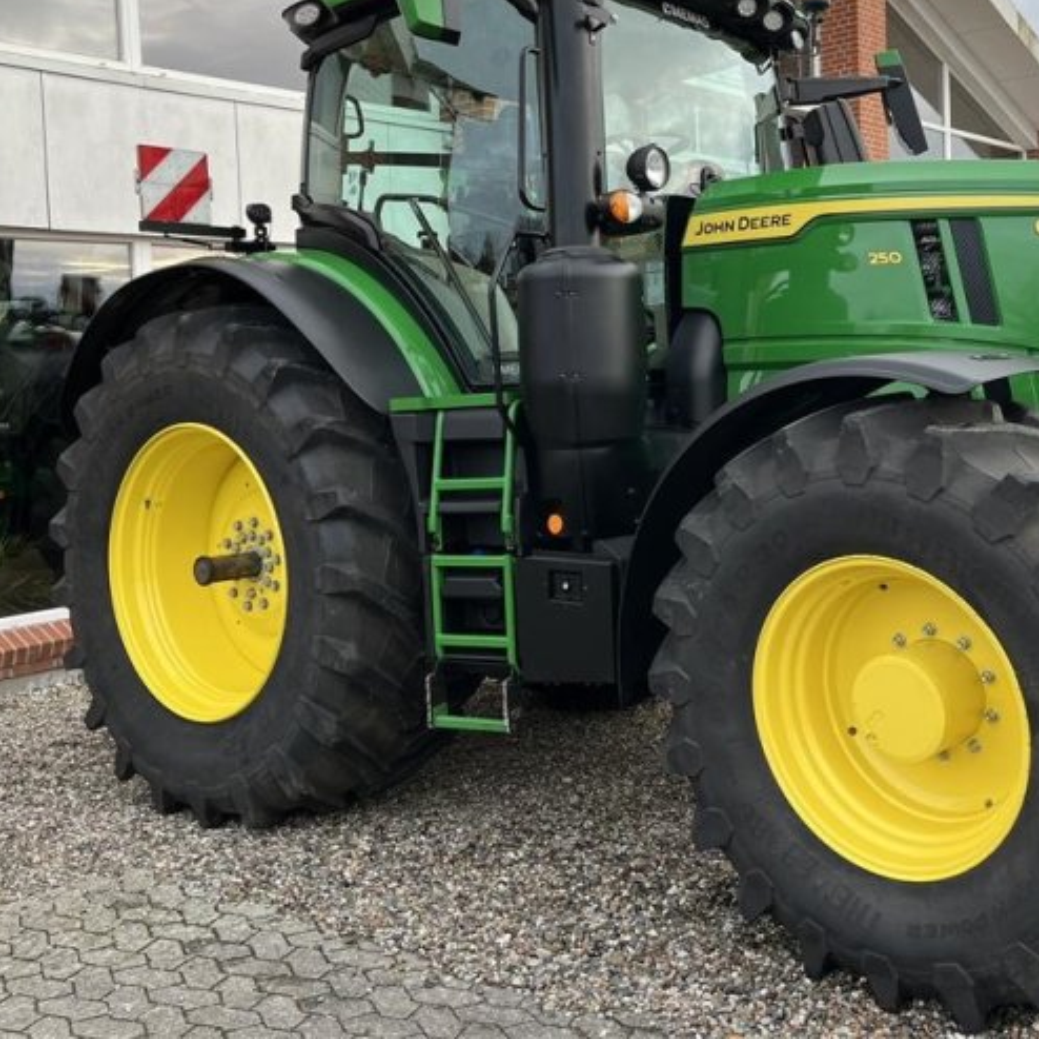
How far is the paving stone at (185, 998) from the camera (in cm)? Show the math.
Edge pixels: (149, 1000), (221, 998)
Real span ~ 15.5 cm
Apparent span = sqrt((221 - 149)**2 + (1000 - 998)**2) = 72 px
Focal length ~ 1320 px
Distance = focal length * real span / apparent span = 1320 * 15.5 / 72 = 284.2 cm
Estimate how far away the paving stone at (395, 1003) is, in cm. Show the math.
Edge pixels: (368, 1005), (417, 1005)
Real span ~ 10.6 cm
Apparent span = 417 - 368 = 49 px
Distance = focal length * real span / apparent span = 1320 * 10.6 / 49 = 285.6 cm
